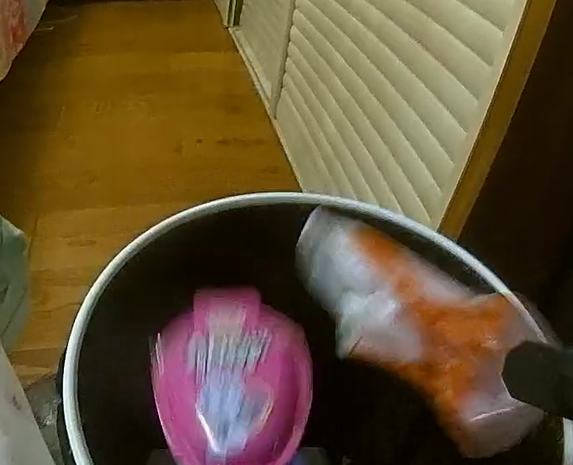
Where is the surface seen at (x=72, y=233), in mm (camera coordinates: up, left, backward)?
(8, 395, -934)

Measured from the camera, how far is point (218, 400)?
110 mm

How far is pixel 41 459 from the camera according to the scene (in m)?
0.151

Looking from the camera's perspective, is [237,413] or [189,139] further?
[189,139]

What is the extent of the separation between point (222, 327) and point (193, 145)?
114.9cm

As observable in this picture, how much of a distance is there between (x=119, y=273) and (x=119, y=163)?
0.988 m

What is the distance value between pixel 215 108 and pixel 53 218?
1.926ft

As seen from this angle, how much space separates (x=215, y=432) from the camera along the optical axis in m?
0.106

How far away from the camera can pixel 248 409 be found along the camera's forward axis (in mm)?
109

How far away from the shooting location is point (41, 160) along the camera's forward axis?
110.9 centimetres

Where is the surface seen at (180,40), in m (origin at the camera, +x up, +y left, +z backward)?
(0.692, 0.355, -1.773)

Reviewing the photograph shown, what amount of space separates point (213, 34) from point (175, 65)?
1.121ft

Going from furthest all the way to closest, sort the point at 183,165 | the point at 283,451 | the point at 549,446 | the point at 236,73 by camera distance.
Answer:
the point at 236,73 → the point at 183,165 → the point at 549,446 → the point at 283,451

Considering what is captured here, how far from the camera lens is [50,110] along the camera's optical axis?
4.218ft

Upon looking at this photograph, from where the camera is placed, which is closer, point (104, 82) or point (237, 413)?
point (237, 413)

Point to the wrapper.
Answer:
(421,330)

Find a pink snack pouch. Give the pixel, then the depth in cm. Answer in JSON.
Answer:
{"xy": [232, 381], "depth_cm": 11.3}

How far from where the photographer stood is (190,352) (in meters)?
0.117

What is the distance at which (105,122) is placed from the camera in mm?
1265
